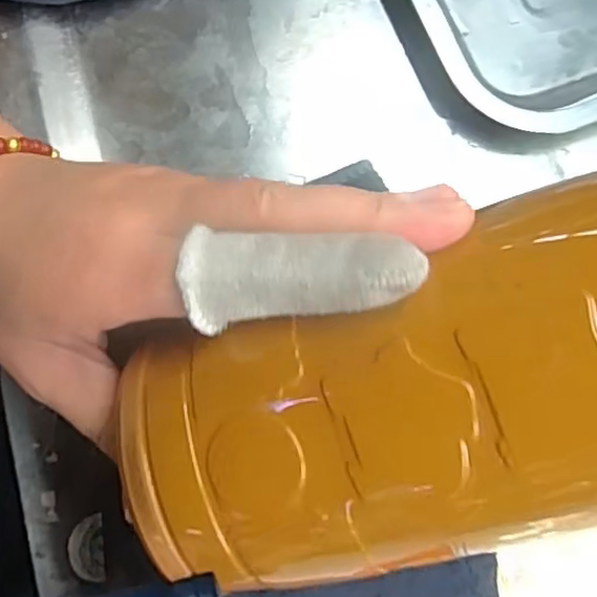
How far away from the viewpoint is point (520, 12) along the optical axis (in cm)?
31.8

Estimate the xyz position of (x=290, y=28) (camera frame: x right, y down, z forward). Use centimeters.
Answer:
(-0.4, -13.1, 30.8)

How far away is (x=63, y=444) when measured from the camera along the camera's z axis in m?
0.268

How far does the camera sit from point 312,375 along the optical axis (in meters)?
0.172

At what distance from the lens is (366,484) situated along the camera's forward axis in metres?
0.169

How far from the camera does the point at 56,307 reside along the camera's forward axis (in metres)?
0.189

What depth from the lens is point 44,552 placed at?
0.262 metres

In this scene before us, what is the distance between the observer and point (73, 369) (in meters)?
0.211

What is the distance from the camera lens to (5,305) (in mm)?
198

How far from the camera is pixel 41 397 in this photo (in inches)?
8.49

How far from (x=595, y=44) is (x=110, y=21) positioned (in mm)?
236

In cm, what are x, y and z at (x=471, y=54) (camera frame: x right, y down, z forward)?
(8.1, -11.7, 30.9)

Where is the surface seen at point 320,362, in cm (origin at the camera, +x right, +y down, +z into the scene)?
(0.5, 1.4, 17.2)
